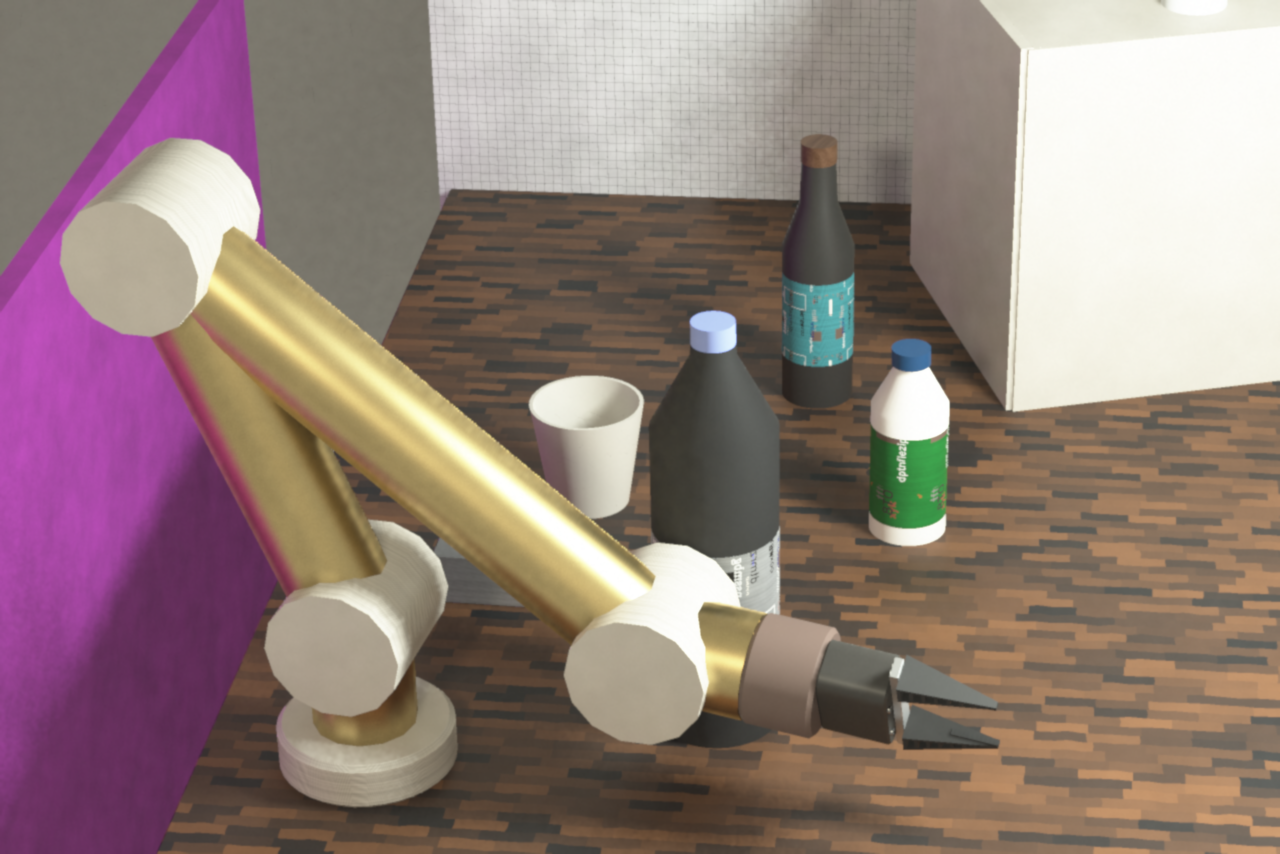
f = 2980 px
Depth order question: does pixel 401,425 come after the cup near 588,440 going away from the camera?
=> No.
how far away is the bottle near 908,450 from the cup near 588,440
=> Best guess: 0.25 metres.
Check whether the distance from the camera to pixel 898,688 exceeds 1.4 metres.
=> Yes.
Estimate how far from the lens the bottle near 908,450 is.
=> 2.27 metres, roughly.
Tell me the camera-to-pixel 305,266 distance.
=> That's 4.23 metres.
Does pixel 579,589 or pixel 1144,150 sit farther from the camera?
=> pixel 1144,150
